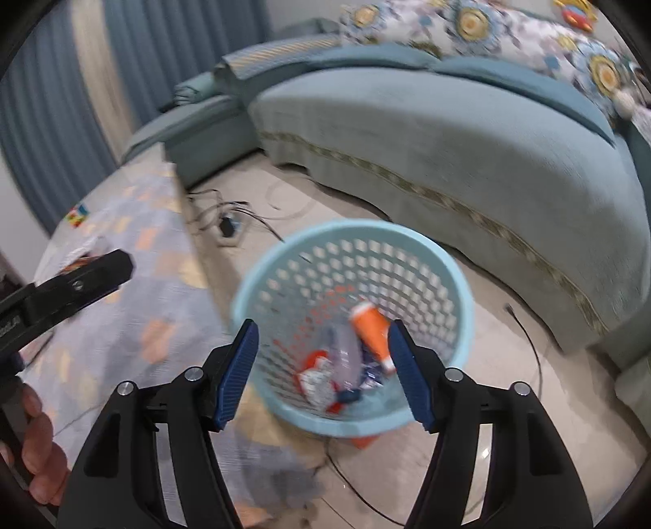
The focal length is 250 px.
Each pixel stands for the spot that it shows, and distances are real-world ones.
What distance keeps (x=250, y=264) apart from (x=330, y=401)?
54.2cm

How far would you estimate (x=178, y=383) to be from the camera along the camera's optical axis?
0.066 metres

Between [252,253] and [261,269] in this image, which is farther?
[252,253]

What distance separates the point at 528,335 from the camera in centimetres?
46.6

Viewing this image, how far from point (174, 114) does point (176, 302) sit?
1541 mm

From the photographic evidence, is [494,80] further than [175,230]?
Yes

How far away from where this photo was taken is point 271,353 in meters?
0.313

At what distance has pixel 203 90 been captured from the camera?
1085 mm

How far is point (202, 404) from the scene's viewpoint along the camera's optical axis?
0.207 ft

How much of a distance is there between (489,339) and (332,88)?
85.0 cm

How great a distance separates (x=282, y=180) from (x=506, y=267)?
970 millimetres

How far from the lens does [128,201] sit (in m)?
0.432

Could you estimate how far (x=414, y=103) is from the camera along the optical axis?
1.538 feet

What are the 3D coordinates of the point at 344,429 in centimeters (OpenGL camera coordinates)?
(1.6, -13.9, -17.9)

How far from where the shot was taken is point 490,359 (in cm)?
46.5

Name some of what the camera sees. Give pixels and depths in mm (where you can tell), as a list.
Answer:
- power strip [230,226]: 856 mm
- clear plastic bottle [346,358]
- light blue perforated trash basket [456,281]: 252 mm
- orange bottle [372,326]: 391 mm

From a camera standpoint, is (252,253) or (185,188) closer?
(252,253)

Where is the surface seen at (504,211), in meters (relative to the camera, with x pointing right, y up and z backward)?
(0.380, 0.113, -0.428)
